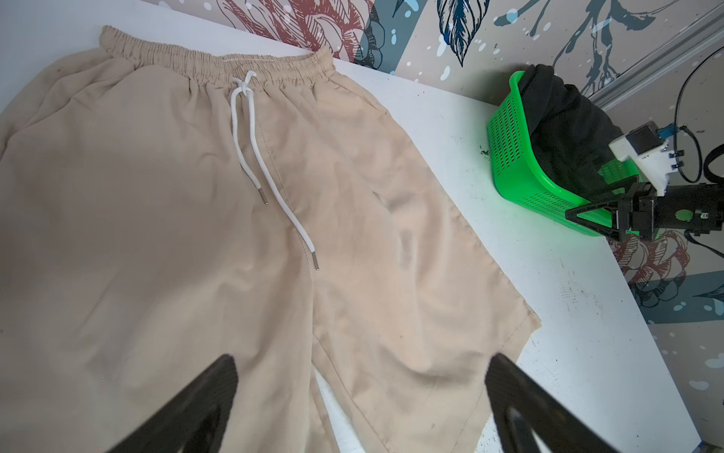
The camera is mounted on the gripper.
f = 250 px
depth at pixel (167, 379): 0.212 m
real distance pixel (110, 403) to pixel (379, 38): 0.545 m
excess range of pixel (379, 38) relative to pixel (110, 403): 0.252 m
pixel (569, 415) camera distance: 0.066 m
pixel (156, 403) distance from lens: 0.205 m
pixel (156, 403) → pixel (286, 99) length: 0.345 m
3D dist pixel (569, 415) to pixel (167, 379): 0.271 m
